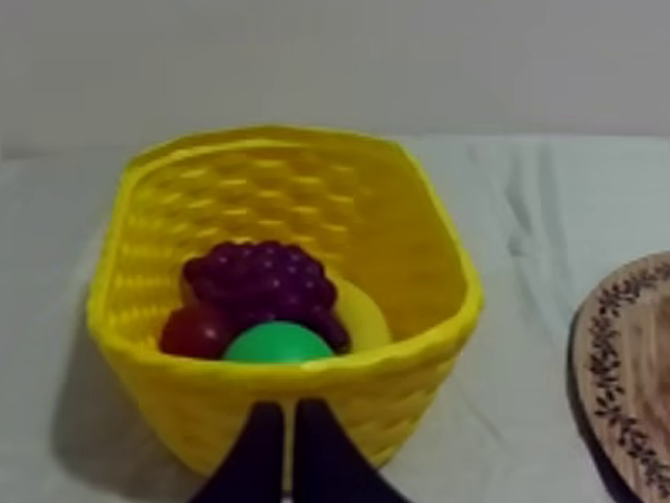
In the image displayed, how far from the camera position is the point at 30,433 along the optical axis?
0.365 meters

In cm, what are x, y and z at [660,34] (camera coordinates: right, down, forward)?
(37.7, -24.8, 64.4)

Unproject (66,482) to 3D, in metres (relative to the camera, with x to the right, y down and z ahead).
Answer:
(-0.154, 0.134, 0.335)

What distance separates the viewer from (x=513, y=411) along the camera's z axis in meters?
0.375

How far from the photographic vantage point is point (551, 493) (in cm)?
32.5

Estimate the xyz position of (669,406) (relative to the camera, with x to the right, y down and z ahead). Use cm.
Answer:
(21.4, 9.5, 36.3)

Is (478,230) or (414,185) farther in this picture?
(478,230)

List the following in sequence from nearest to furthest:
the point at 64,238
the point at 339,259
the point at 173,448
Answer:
the point at 173,448
the point at 339,259
the point at 64,238

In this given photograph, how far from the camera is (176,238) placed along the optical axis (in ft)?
1.466

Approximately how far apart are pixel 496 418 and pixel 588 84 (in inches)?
18.14

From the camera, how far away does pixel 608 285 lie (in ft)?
1.507

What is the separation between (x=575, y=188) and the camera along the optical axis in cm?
59.4

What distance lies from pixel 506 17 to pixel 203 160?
15.16 inches

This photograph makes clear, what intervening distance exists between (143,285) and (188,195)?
0.081 m

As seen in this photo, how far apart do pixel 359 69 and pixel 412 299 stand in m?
0.360

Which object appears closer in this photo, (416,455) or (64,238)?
(416,455)

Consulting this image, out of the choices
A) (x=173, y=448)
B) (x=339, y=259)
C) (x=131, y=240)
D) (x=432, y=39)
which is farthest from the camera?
(x=432, y=39)

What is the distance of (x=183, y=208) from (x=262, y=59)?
27.9 cm

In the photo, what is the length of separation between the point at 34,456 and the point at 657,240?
516 millimetres

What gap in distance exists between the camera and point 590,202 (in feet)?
1.885

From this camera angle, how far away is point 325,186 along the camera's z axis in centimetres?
45.9

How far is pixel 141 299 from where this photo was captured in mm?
388

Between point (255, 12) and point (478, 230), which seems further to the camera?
point (255, 12)
